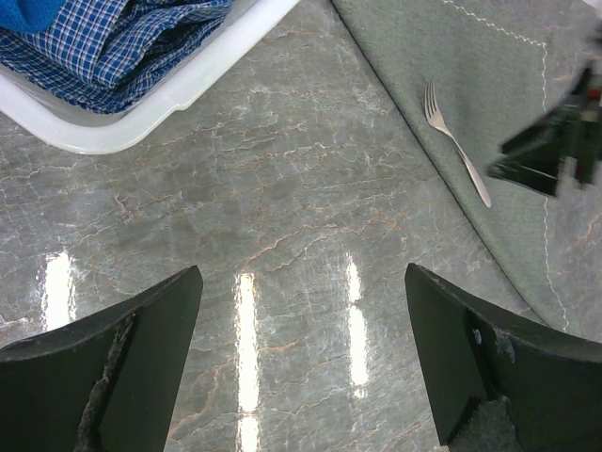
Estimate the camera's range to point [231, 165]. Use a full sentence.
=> In this image, the depth of point [231, 165] is roughly 0.332 m.
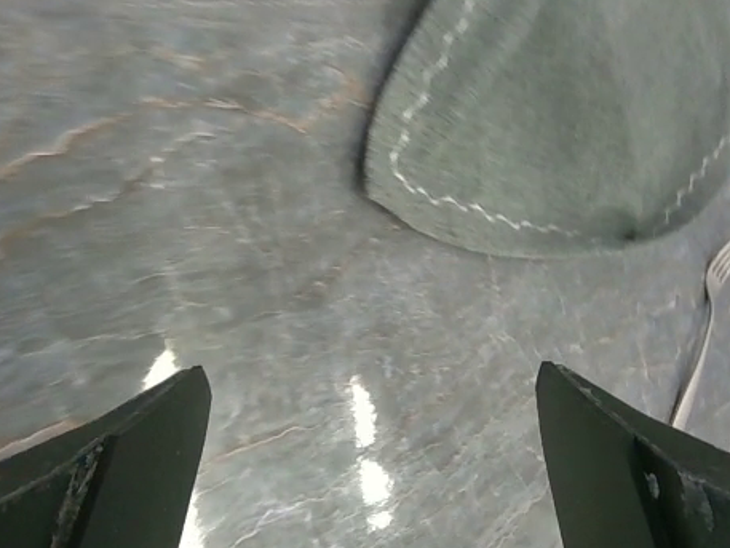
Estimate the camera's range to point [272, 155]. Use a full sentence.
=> In this image, the depth of point [272, 155] is roughly 0.267 m.
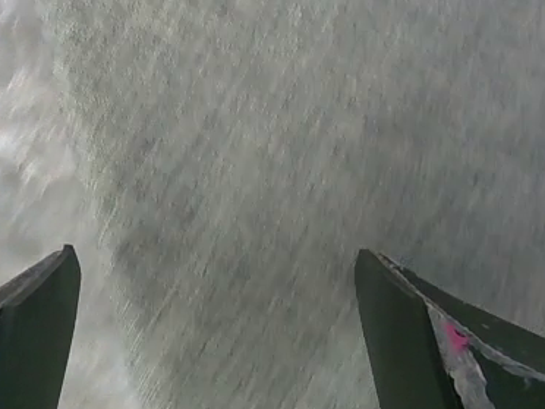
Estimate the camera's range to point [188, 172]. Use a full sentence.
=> In this image, the depth of point [188, 172] is roughly 0.170 m.
